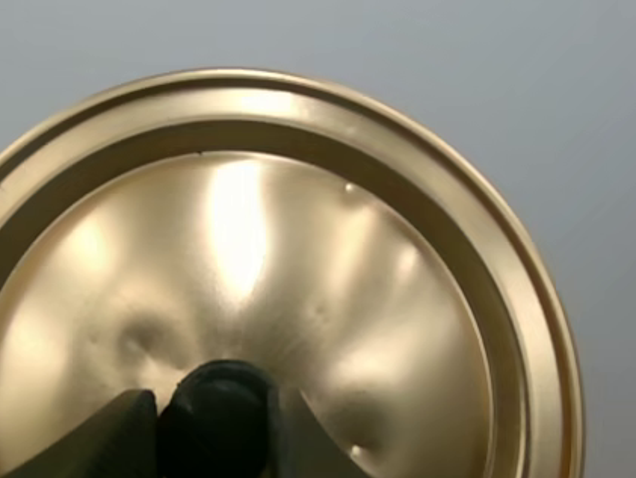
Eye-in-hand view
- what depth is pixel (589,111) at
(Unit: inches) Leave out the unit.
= 15.5
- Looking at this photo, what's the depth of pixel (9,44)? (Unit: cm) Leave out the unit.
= 33.3
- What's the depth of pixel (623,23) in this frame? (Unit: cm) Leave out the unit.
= 38.1
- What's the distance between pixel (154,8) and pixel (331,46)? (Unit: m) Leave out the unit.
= 0.106
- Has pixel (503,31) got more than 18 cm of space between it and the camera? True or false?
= True
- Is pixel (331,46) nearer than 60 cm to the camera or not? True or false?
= True
